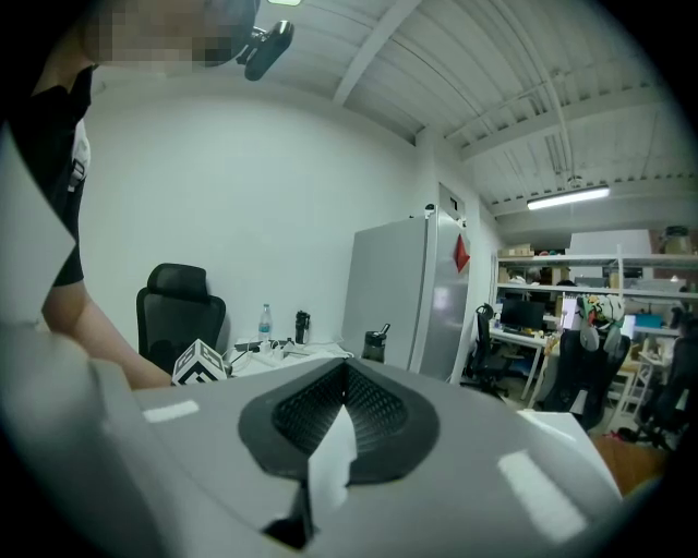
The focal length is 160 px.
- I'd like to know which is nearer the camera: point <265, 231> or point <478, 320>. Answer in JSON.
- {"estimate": "point <265, 231>"}
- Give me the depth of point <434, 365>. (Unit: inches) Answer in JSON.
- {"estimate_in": 25.3}
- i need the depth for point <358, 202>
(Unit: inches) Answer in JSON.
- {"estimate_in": 45.1}
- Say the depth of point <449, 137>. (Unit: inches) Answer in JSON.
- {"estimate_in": 51.5}
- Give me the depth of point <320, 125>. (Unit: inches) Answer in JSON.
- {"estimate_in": 39.2}
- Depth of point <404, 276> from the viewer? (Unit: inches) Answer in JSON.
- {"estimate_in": 27.3}
